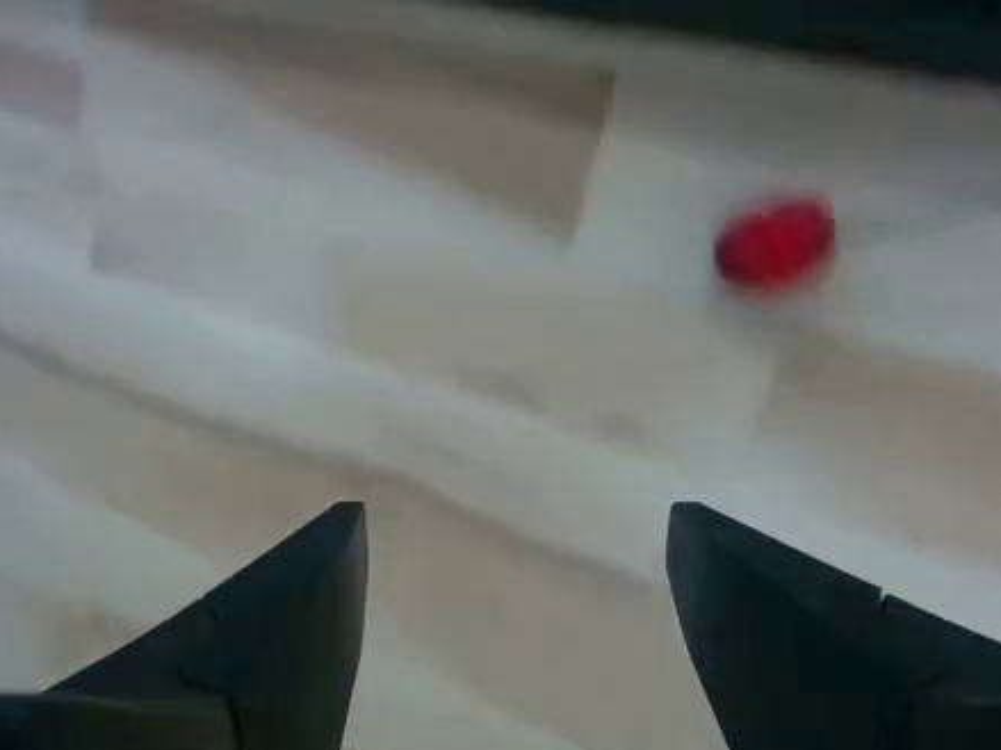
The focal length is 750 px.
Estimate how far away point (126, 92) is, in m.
0.237
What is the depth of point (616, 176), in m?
0.180
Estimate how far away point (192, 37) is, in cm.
22.2
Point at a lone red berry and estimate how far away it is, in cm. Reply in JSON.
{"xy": [778, 245], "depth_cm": 15.7}
